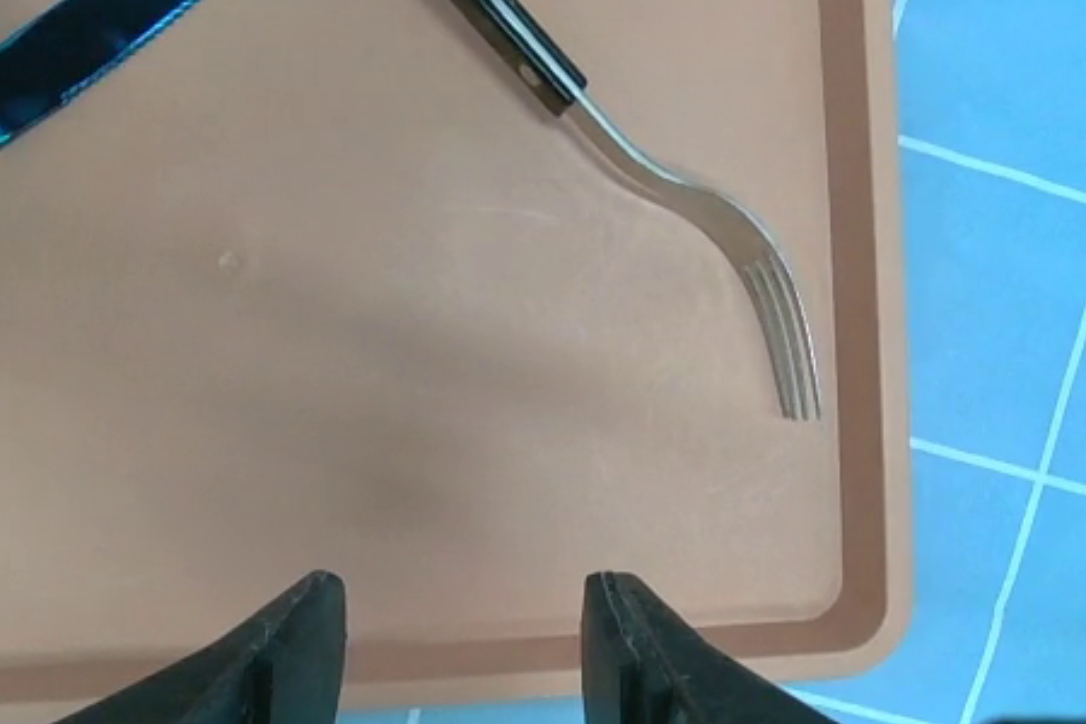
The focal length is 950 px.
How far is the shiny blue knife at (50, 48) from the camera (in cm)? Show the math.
True size: about 2.1 cm
Opposite edges: (33, 22), (79, 93)
Size in pixels = sqrt((79 - 33)^2 + (93 - 22)^2) = 85 px
Distance = focal length * true size / size in pixels = 950 * 2.1 / 85 = 23.5 cm
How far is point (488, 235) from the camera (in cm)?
25.0
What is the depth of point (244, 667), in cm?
10.0
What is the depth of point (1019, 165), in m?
0.27
